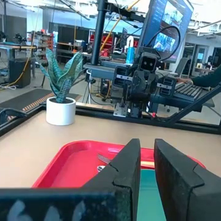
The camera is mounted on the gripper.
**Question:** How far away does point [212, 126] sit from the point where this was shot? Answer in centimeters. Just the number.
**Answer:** 87.0

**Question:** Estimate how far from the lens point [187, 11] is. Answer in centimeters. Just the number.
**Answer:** 141.8

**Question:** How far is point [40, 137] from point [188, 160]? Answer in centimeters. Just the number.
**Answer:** 62.2

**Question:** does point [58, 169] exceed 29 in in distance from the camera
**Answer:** no

